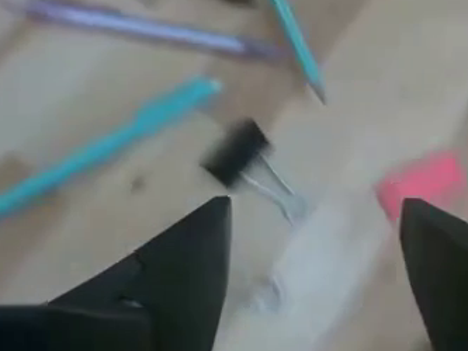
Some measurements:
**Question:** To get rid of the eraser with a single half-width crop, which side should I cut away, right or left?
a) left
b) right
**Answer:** b

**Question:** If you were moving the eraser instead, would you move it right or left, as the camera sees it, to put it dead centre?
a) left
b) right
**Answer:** a

